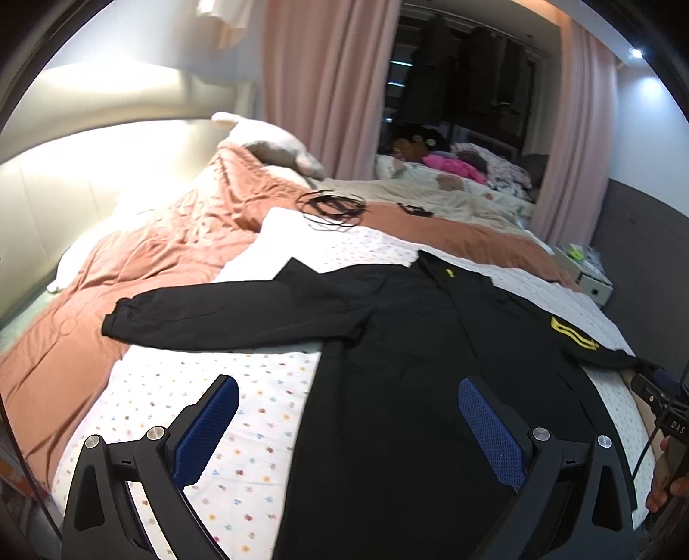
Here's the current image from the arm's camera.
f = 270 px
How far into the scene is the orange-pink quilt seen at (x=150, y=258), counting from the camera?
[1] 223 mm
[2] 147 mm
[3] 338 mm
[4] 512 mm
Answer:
4
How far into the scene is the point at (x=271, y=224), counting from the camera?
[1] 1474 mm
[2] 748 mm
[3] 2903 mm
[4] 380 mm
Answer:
2
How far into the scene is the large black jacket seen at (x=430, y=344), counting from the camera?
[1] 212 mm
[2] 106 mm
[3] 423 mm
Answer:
3
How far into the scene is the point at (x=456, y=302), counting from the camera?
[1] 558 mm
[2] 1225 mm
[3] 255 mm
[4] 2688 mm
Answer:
1
